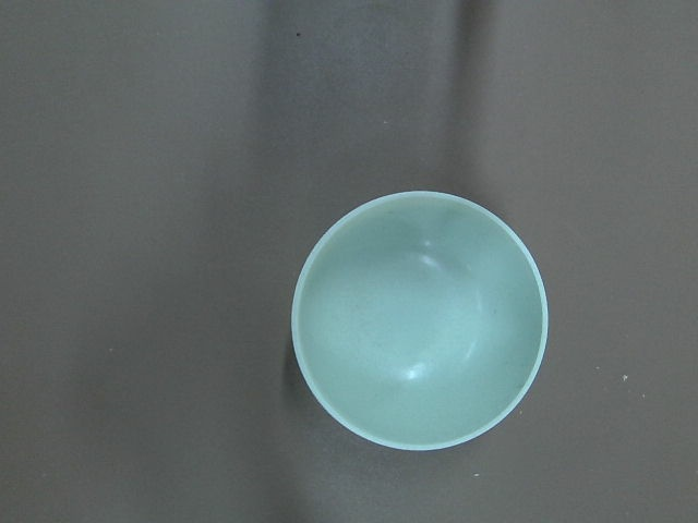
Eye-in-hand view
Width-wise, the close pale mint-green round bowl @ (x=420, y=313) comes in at 13.4 centimeters.
